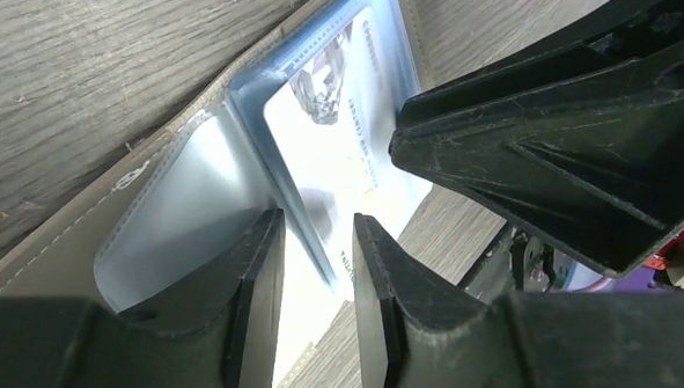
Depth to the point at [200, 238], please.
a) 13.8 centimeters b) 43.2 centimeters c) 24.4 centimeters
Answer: a
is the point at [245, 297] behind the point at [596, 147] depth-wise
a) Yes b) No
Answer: b
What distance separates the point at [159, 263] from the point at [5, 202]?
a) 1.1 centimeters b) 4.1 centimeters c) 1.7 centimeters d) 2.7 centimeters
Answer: b
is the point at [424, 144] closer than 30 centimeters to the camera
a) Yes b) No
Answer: a
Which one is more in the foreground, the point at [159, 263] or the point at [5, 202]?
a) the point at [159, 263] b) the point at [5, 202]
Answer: b
